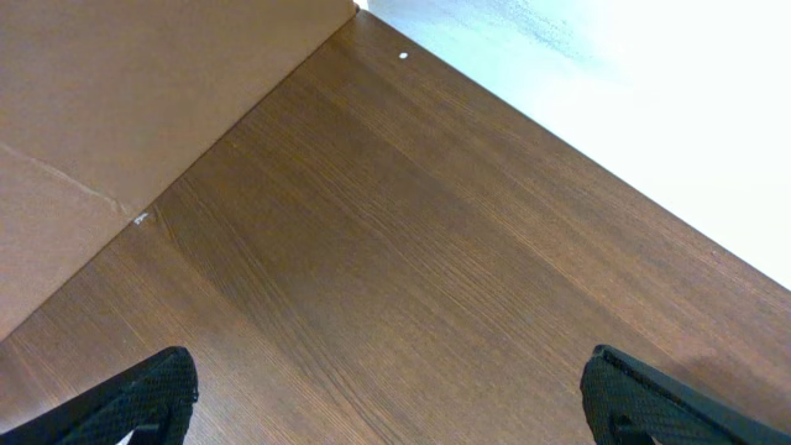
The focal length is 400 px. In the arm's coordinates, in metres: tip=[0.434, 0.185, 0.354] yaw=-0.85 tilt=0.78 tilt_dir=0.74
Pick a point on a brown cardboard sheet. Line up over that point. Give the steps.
Brown cardboard sheet: at (132, 76)
Spot straight below the gripper: (403, 361)
Error right in the picture ≈ -0.266 m
Error up in the picture ≈ 0.263 m
Picture right, in the arm's axes = (cos(yaw), sin(yaw)) = (cos(-0.85), sin(-0.85)) = (0.660, -0.751)
Picture up, in the arm's axes = (-sin(yaw), cos(yaw)) = (0.751, 0.660)
Move = error right × picture right + error up × picture up = -0.266 × (0.660, -0.751) + 0.263 × (0.751, 0.660) = (0.022, 0.373) m
Goal = tip + move = (0.434, 0.185) + (0.022, 0.373) = (0.456, 0.558) m
Length of the move = √(0.022² + 0.373²) = 0.374 m
Lined up already (within 0.02 m)? 0.374 ≥ 0.02, so no
